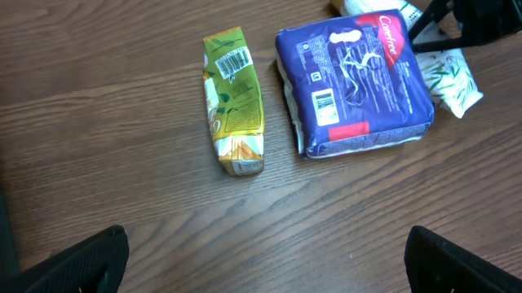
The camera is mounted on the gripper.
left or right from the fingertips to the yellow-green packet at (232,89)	left
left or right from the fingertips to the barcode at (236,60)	left
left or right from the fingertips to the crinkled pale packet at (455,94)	right
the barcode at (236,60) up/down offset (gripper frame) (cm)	3.6 up
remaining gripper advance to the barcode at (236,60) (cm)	18.3
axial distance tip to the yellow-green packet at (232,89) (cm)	17.8
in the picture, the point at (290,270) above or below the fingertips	below
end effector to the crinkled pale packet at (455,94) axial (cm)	19.2
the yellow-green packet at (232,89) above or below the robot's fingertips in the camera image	above
